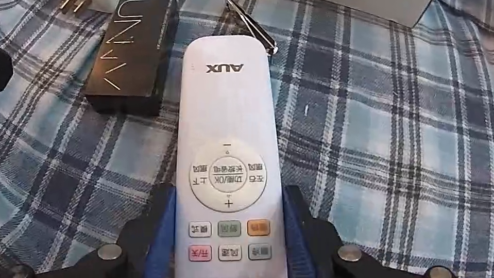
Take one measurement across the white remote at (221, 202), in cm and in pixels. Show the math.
Real size: about 3.8 cm
Endpoints: (176, 202), (282, 202)
Size in pixels = 282 - 176 = 106 px
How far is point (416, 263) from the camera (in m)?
0.108
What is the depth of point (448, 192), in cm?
12.2
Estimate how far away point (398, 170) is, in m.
0.130
